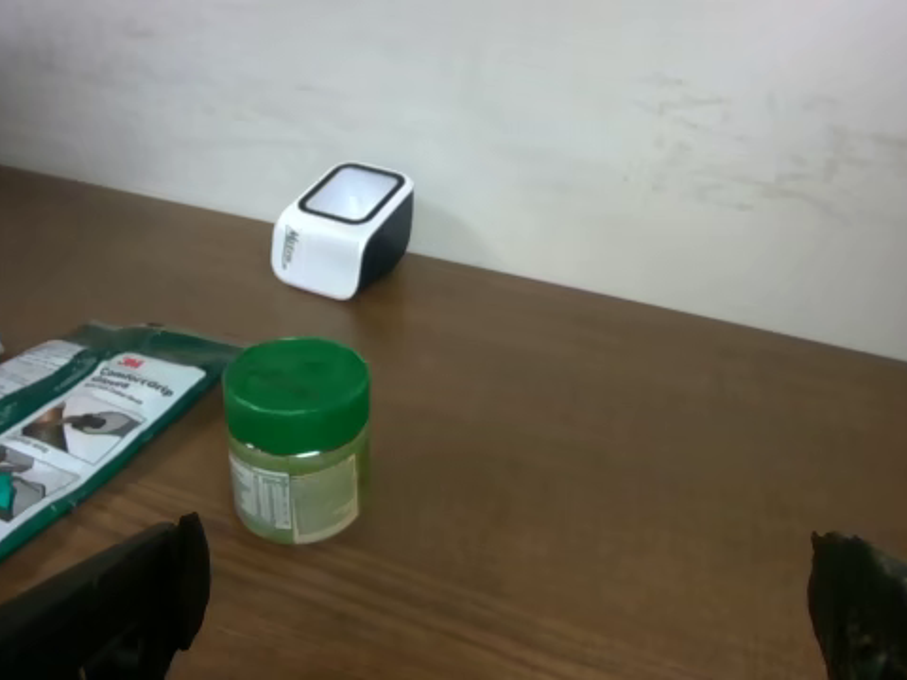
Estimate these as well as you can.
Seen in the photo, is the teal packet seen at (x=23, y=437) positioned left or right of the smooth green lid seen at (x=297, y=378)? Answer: Left
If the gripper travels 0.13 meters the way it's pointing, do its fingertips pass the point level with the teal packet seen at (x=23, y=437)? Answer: No
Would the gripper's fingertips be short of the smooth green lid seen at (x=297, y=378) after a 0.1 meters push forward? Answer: Yes
